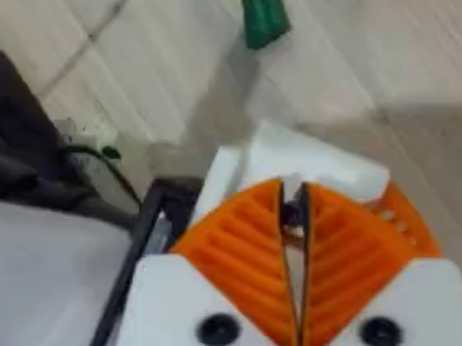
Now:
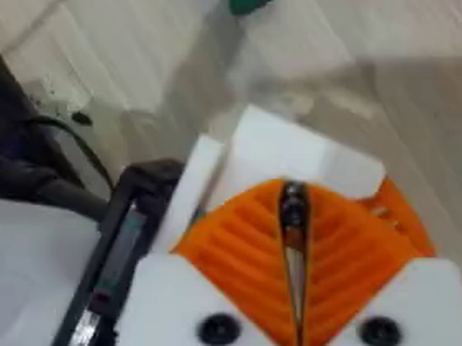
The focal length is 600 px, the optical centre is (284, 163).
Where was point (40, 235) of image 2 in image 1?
[77, 238]
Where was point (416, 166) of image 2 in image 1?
[428, 184]
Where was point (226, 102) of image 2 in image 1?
[245, 130]
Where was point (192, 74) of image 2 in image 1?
[212, 106]
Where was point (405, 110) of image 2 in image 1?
[414, 131]
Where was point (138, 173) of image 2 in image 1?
[164, 184]
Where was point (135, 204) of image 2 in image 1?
[163, 213]
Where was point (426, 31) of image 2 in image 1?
[430, 56]
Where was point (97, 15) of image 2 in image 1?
[123, 55]
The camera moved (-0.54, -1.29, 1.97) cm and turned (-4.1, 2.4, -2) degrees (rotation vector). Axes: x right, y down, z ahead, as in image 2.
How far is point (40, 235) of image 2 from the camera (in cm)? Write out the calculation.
In image 1: (77, 238)
Lens distortion: small
Corrected for the turn = (77, 238) rotated by (4.1, -2.4, 2) degrees = (48, 188)
Shift in y = 188 - 235 = -47 px
Pixels from centre = 188 - 163 = 25 px
Depth = (focal length * move down - pixels from centre * move ahead) / shift = (600 * (-1.29) - 25 * 1.97) / (-47) = (-774 - 49.25) / (-47) = -823.25 / (-47) = 17.5 cm
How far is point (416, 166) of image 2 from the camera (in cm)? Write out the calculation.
In image 1: (428, 184)
Lens distortion: small
Corrected for the turn = (428, 184) rotated by (4.1, -2.4, 2) degrees = (402, 146)
Shift in y = 146 - 166 = -20 px
Pixels from centre = 146 - 163 = -17 px
Depth = (focal length * move down - pixels from centre * move ahead) / shift = (600 * (-1.29) - (-17) * 1.97) / (-20) = (-774 - (-33.49)) / (-20) = -740.51 / (-20) = 37.0 cm
